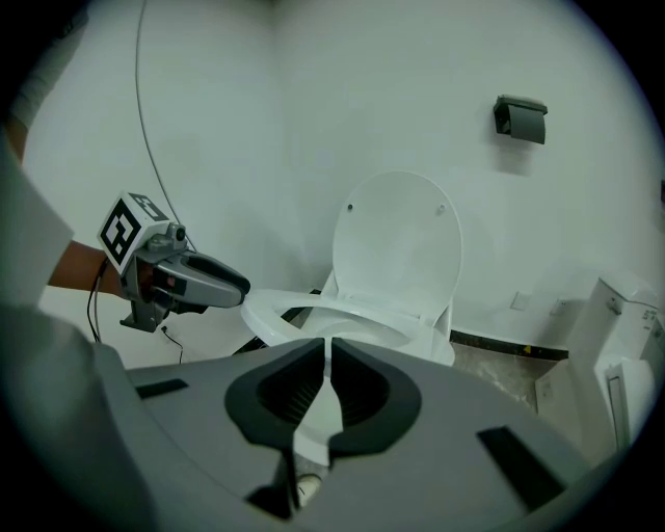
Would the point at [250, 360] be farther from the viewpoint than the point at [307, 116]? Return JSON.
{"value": false}
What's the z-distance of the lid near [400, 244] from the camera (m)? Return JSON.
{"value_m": 0.405}
